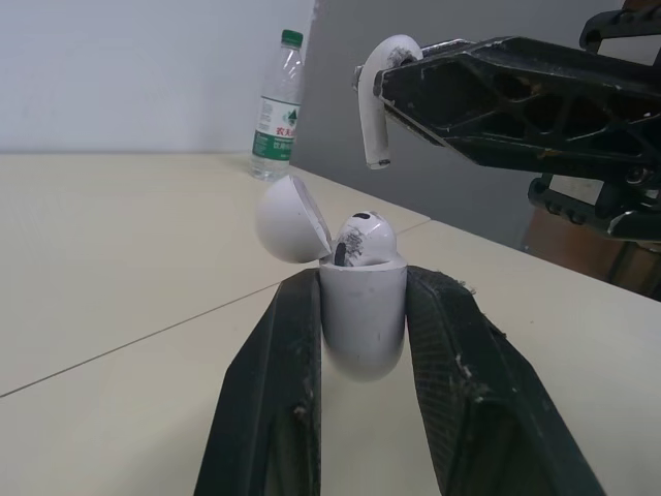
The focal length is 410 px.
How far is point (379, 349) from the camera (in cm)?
8.9
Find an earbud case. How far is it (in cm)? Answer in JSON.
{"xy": [359, 320], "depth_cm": 8.7}
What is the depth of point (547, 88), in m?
0.081
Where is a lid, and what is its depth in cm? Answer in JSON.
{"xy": [288, 218], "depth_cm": 8.8}
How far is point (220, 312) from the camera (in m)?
0.283
